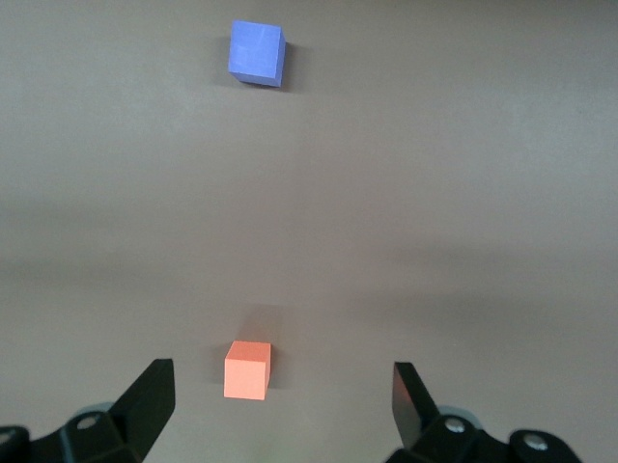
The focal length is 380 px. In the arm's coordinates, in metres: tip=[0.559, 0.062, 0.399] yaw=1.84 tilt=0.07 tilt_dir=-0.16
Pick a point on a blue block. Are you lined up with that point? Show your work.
Blue block: at (256, 43)
Where the gripper would land: (309, 225)
Gap right in the picture ≈ -0.060 m
Gap up in the picture ≈ 0.234 m
Picture right, in the arm's axes = (cos(yaw), sin(yaw)) = (cos(1.84), sin(1.84)) = (-0.266, 0.964)
Picture up, in the arm's axes = (-sin(yaw), cos(yaw)) = (-0.964, -0.266)
Move = gap right × picture right + gap up × picture up = -0.060 × (-0.266, 0.964) + 0.234 × (-0.964, -0.266) = (-0.210, -0.120) m
Goal = tip + move = (0.559, 0.062) + (-0.210, -0.120) = (0.349, -0.058) m
Length of the move = √((-0.210)² + (-0.120)²) = 0.242 m
Lined up (within 0.02 m)? 0.242 ≥ 0.02, so no
